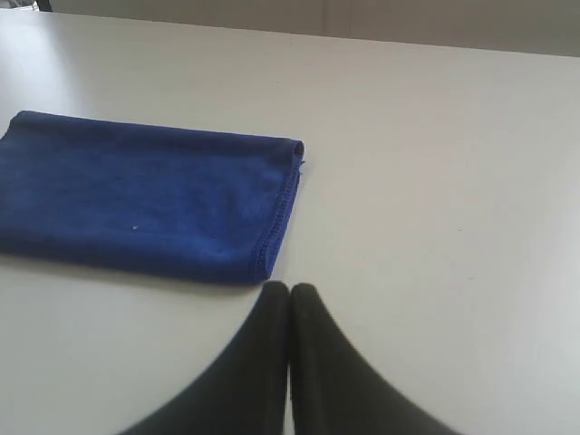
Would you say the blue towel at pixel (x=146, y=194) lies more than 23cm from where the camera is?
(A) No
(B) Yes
B
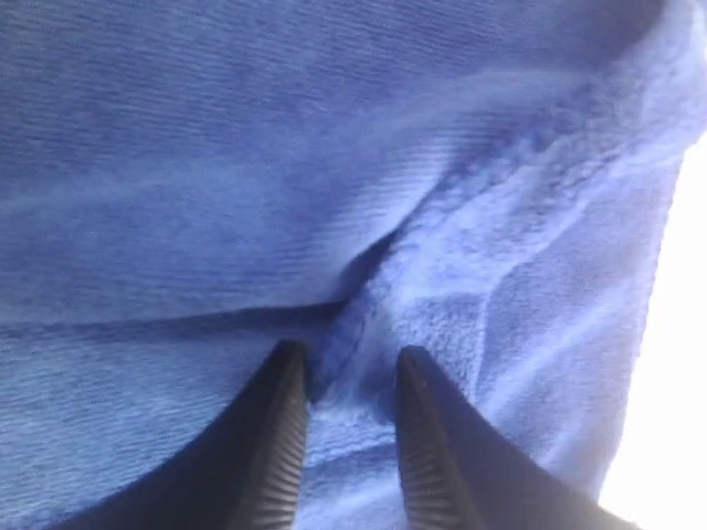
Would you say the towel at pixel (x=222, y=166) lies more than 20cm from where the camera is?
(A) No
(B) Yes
A
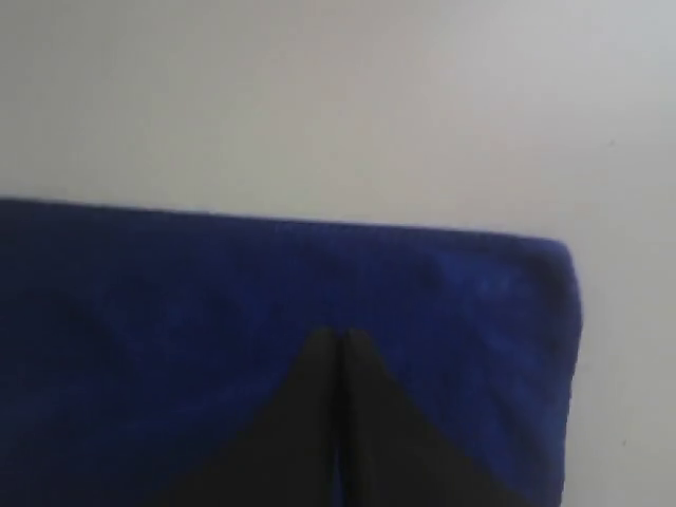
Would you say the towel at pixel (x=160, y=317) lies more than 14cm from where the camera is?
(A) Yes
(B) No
A
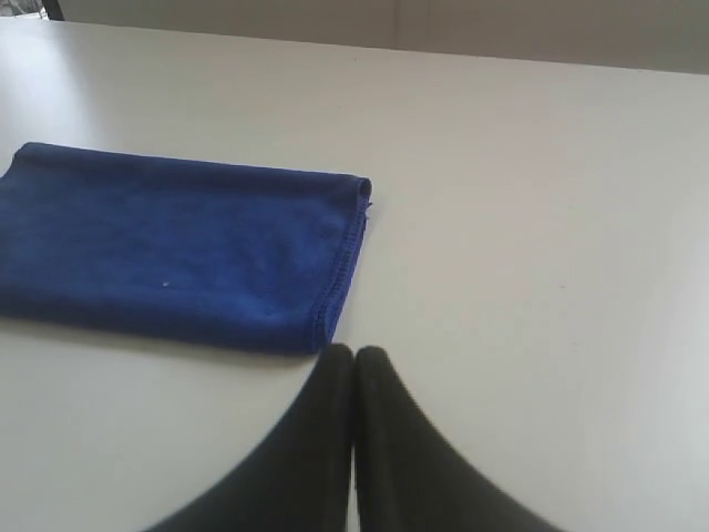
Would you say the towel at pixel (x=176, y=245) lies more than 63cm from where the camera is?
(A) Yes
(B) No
B
